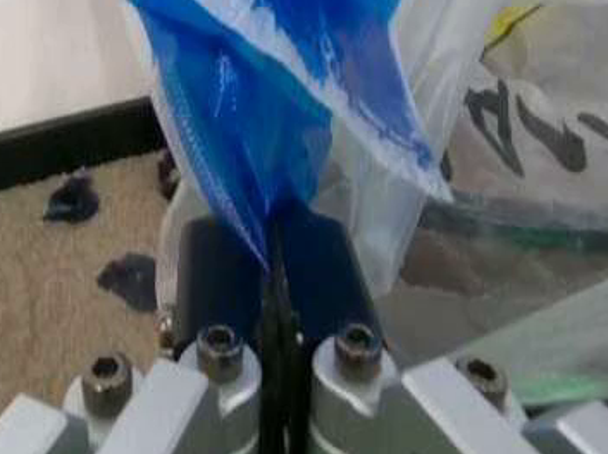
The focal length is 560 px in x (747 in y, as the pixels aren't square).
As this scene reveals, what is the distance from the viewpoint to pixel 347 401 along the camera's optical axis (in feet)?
0.258

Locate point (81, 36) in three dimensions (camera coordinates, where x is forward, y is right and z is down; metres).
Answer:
(0.505, -0.212, -0.137)

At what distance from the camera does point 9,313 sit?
17.73 inches

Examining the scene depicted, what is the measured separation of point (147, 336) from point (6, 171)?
8.54 inches

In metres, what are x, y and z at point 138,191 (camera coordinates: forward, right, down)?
(0.557, -0.170, -0.027)

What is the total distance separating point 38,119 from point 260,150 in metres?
0.494

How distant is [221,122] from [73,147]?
0.502 metres

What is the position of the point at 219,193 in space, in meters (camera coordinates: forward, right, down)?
(0.106, -0.016, -0.005)

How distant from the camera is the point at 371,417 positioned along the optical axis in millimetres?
78

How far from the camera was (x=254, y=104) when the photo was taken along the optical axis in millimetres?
106

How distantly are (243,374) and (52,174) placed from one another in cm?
53.2

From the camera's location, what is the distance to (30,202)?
1.738ft

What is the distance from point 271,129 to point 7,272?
45.6 centimetres

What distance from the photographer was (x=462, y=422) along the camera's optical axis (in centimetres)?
6.7

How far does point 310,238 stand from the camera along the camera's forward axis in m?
0.106

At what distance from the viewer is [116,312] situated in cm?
46.6

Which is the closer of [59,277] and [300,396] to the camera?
[300,396]

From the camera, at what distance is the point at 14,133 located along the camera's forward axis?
1.696ft

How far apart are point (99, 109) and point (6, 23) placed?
4.45 inches
